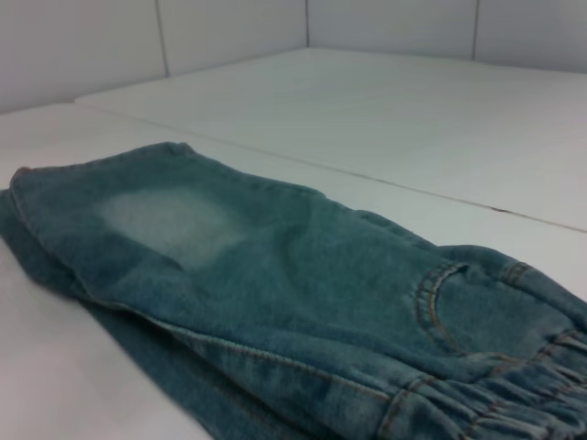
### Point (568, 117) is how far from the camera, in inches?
27.4 in

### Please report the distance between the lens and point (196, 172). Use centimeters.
51.5 cm

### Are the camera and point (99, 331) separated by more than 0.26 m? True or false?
True

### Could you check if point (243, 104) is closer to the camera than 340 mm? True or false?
False

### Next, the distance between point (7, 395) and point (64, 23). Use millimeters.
686 mm

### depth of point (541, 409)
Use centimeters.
23.7 cm

